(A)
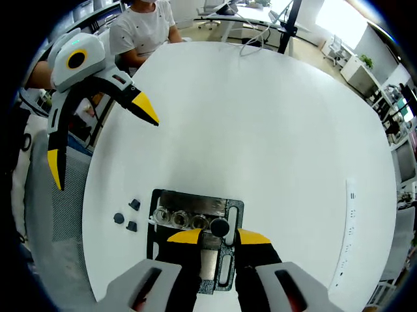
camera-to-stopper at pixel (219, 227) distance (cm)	12.7
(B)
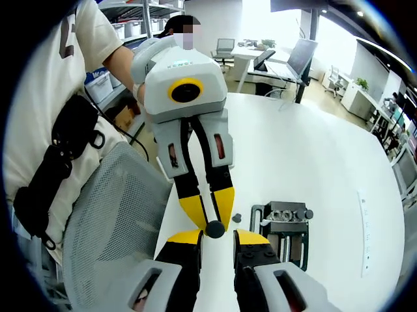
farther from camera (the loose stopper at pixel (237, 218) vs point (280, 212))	loose stopper at pixel (237, 218)
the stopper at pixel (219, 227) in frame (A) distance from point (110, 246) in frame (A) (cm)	22.1
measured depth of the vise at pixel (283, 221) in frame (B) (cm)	21.5
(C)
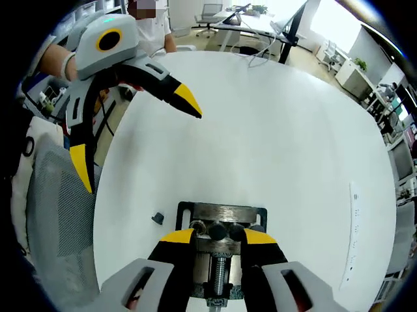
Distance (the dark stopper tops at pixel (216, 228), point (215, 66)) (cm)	41.7
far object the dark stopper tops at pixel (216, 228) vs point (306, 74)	point (306, 74)
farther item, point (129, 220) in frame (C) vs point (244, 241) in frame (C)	point (129, 220) in frame (C)
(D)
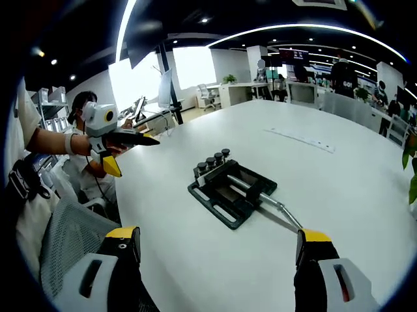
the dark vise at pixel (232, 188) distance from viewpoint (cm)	26.1
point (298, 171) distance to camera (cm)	29.4
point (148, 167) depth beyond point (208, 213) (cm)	17.6
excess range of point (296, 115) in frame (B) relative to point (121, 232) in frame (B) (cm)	24.6
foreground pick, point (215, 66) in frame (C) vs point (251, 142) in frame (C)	point (251, 142) in frame (C)
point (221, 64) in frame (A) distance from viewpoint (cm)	29.4
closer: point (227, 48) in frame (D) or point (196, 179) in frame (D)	point (196, 179) in frame (D)
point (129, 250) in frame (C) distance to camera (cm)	17.1
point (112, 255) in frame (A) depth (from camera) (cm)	16.2
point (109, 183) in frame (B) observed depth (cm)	20.7
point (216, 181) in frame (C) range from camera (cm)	22.0
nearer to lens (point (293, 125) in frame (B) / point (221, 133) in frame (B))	point (221, 133) in frame (B)
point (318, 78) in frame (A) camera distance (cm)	30.7
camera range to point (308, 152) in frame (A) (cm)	22.3
